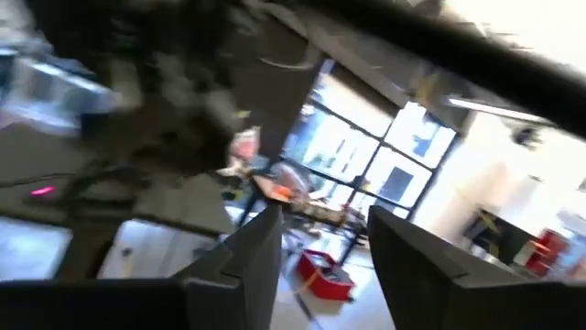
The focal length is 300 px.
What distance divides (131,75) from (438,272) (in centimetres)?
16.9

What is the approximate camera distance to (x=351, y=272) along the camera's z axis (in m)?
3.757

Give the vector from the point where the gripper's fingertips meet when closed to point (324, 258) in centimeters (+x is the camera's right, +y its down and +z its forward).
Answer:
(28.1, 101.5, 318.9)

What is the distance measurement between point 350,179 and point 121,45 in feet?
14.498

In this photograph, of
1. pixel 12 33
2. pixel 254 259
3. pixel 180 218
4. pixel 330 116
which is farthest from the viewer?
pixel 330 116

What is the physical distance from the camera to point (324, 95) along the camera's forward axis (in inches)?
151.67

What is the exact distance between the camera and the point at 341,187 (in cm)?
446.0

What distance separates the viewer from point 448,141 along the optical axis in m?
4.812

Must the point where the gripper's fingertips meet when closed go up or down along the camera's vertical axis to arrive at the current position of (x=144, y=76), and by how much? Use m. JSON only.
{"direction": "up", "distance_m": 0.067}

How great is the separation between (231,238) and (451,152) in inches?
208.63

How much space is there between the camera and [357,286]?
3479 mm

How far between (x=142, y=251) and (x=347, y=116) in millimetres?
2957

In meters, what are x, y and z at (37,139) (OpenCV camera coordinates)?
(-0.946, -0.096, 1.061)

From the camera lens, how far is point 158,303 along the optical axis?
0.034m

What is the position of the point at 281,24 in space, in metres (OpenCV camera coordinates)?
(-0.189, -1.581, 3.285)

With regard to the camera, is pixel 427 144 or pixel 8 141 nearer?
pixel 8 141

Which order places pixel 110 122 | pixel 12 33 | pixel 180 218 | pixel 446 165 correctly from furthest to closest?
1. pixel 446 165
2. pixel 12 33
3. pixel 180 218
4. pixel 110 122

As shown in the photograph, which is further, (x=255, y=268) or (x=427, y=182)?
(x=427, y=182)

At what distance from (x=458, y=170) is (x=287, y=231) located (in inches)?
115.01

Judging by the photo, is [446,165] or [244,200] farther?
[446,165]

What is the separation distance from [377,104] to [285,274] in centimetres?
264.6

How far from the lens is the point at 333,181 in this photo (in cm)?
437.2

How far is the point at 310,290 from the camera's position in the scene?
9.576 feet

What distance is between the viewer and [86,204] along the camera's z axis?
1.452ft

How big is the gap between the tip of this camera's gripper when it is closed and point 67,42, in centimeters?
16.1

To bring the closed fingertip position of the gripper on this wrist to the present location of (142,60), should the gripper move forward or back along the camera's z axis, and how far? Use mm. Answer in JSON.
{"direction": "forward", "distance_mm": 53}

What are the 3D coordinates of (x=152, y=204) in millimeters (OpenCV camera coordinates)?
(-452, 120, 911)
